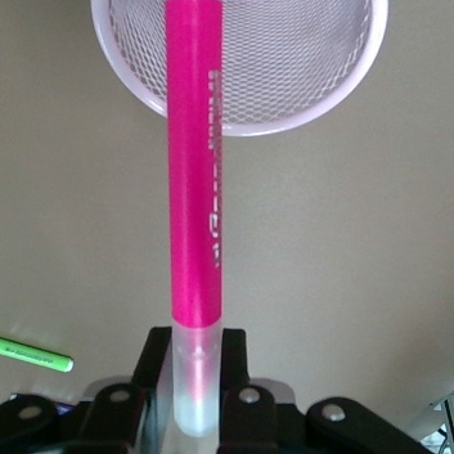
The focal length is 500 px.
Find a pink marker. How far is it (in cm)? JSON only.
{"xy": [193, 3], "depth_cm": 11.7}
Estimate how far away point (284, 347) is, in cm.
51.9
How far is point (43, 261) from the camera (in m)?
0.425
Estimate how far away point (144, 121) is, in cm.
30.4
